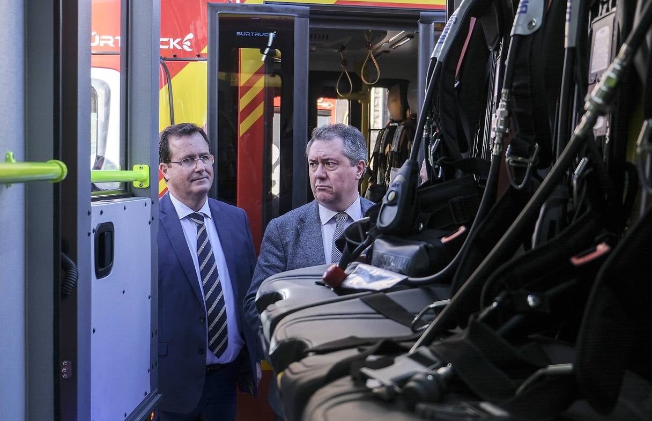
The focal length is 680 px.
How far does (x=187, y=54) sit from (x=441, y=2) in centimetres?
167

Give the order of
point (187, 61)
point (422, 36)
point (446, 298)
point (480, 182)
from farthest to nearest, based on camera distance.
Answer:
point (187, 61) > point (422, 36) > point (480, 182) > point (446, 298)

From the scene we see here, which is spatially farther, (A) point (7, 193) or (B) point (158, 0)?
(B) point (158, 0)

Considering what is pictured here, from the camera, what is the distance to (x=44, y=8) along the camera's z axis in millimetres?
1536

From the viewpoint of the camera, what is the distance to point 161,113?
14.5ft

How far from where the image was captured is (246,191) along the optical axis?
403 cm

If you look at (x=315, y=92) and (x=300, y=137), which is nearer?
(x=300, y=137)

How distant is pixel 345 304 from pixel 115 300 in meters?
1.30

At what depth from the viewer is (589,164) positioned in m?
0.89

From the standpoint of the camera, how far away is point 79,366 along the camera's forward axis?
183 centimetres

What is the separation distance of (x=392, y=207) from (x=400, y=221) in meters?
0.03

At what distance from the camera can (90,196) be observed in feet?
6.08

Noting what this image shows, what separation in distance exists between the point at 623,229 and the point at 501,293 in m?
0.22

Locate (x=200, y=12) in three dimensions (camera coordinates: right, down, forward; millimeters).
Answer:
(-829, -1308, 4464)

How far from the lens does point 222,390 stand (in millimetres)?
2990

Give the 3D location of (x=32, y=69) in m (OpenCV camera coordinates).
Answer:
(-0.67, -0.32, 1.55)

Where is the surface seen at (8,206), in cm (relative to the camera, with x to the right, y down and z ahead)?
(-69, -1, 149)

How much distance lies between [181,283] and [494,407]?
2387mm

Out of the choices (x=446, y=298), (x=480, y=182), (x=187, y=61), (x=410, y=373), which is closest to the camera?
(x=410, y=373)

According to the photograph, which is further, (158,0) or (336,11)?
(336,11)

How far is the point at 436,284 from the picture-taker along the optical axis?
1.22 meters

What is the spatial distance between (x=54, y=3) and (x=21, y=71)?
0.56 ft

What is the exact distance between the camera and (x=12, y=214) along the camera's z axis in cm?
150
